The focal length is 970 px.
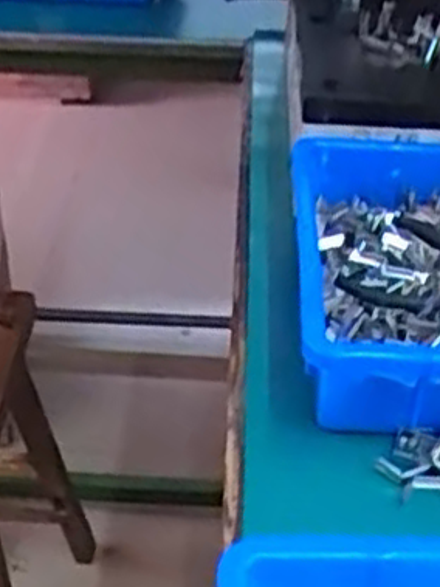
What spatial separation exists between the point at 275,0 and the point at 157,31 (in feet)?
0.472

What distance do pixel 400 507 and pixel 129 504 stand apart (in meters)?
1.001

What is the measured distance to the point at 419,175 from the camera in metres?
0.681

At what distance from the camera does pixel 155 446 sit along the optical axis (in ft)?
4.985

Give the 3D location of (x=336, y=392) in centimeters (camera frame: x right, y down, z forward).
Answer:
(6.1, 5.2, 49.9)

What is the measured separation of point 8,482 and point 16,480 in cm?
1.7

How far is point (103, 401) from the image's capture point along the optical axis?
5.199 feet

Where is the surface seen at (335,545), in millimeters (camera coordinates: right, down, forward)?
(44, 97, 363)

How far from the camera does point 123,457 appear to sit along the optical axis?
1.530m

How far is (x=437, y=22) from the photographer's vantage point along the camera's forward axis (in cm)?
69.9

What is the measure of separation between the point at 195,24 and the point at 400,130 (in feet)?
2.042

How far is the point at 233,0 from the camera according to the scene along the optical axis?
111.8 centimetres

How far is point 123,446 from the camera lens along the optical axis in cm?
154.1

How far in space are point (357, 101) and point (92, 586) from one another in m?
0.860

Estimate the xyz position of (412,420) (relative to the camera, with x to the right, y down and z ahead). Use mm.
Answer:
(103, 68, 511)

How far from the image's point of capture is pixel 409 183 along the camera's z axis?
68.7 centimetres

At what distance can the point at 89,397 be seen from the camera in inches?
62.62

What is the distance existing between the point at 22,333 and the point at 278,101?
15.14 inches
